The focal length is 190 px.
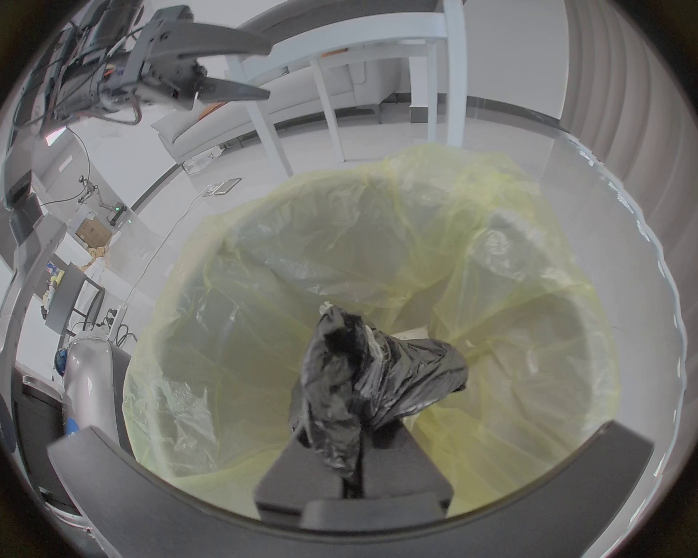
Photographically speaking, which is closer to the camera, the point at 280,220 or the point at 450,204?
the point at 450,204

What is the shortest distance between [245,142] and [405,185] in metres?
2.152

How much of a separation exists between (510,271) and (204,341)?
0.608ft

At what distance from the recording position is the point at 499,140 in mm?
623

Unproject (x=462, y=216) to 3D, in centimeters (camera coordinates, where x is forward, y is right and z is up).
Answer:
(10.1, 6.9, 3.8)

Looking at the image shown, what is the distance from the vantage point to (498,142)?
61.0cm

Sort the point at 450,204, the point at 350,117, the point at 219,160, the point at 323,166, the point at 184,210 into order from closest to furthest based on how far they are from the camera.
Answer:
1. the point at 450,204
2. the point at 323,166
3. the point at 184,210
4. the point at 350,117
5. the point at 219,160

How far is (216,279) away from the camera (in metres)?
0.108

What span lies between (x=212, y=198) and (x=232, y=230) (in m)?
1.017

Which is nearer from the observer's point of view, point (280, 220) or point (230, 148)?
point (280, 220)

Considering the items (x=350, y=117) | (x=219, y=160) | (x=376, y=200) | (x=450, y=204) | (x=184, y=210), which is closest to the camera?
(x=450, y=204)

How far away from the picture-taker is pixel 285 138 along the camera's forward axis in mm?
1139

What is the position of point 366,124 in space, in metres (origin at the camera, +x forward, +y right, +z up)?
(0.953, 0.110, 0.951)

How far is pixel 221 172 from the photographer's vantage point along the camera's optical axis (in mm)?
1051

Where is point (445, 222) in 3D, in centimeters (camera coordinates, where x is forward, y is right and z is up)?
(11.2, 6.3, 3.7)

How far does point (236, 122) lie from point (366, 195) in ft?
5.736

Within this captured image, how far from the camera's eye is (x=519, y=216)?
0.077 m

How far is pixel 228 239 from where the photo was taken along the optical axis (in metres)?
0.113

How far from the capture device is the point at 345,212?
0.438ft

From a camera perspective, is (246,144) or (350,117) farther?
(246,144)

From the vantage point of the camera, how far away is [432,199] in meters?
0.108

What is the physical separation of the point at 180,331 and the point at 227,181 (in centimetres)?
116.2

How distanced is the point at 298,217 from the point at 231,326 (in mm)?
90
